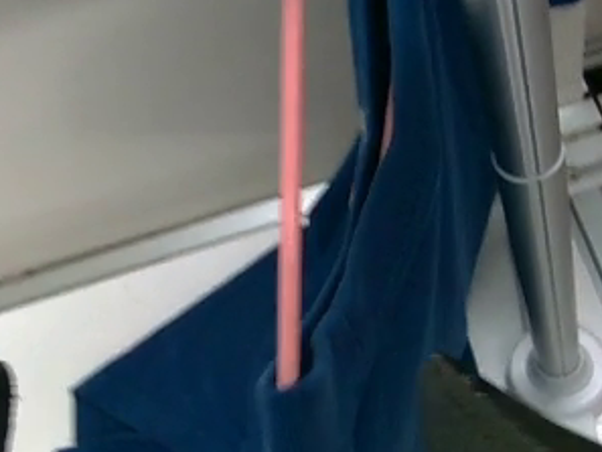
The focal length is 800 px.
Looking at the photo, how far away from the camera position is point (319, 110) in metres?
0.552

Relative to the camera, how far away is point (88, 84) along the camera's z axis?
0.498m

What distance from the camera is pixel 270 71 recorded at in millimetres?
517

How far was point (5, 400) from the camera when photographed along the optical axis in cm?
13.8

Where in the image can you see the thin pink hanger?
(292, 142)

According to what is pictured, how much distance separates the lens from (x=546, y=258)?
0.312 m

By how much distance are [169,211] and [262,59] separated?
0.164 m

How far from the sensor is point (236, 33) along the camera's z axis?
1.593ft

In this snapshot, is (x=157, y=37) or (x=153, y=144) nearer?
(x=157, y=37)

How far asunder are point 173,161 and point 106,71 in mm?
97

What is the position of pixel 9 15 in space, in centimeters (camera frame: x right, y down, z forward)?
(-16.5, -11.9, 44.5)

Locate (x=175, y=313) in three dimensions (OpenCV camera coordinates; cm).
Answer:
(-9.2, 6.4, 57.9)

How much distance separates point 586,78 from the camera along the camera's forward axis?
0.569 m

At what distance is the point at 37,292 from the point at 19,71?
0.210 meters

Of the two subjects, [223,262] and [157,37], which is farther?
[223,262]

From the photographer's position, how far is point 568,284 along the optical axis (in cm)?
33.9
